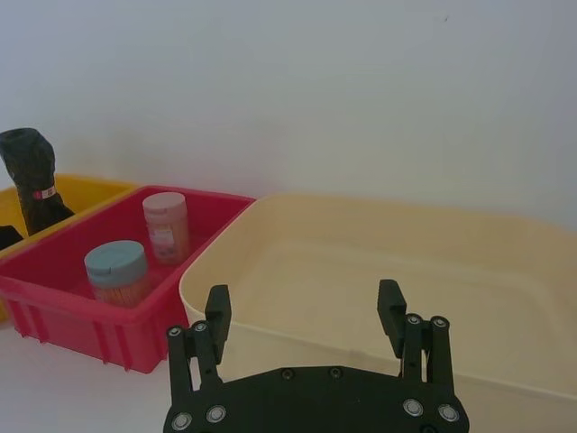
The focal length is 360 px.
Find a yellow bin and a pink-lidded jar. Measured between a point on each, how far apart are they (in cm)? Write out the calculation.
Yellow bin: pixel (85, 194), depth ≈ 54.2 cm
Pink-lidded jar: pixel (165, 207), depth ≈ 41.3 cm
Offset in the image plane ≈ 17.2 cm
Depth offset = 54.2 − 41.3 = 12.9 cm
Distance = √(offset in the image plane² + depth offset²) = √(17.2² + 12.9²) = 21.5 cm
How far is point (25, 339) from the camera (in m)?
0.337
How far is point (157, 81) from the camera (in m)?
0.467
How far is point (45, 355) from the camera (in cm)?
32.0
